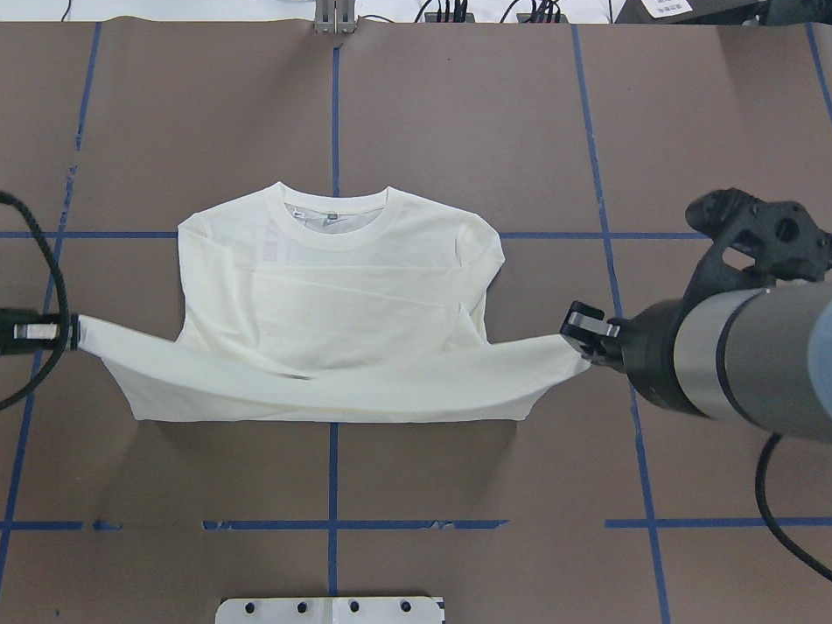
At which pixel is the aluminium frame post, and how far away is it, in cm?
(334, 14), 99.1 cm
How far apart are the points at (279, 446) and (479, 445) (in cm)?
25.9
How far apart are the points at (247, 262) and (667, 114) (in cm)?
70.7
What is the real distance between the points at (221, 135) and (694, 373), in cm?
80.3
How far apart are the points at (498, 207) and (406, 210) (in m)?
0.14
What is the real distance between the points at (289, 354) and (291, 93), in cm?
44.1
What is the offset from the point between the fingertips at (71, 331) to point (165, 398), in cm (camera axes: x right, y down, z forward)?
3.1, 8.4, 16.9
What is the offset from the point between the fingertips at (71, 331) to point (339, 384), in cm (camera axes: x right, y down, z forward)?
23.2, 6.0, 11.0
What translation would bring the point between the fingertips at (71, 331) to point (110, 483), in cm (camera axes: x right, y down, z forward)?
-5.7, 20.0, 23.4
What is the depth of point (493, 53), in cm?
102.4
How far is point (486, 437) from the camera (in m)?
0.80
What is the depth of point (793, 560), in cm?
74.8
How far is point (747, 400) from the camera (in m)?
0.29
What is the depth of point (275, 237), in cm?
89.1
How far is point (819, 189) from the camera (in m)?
0.94
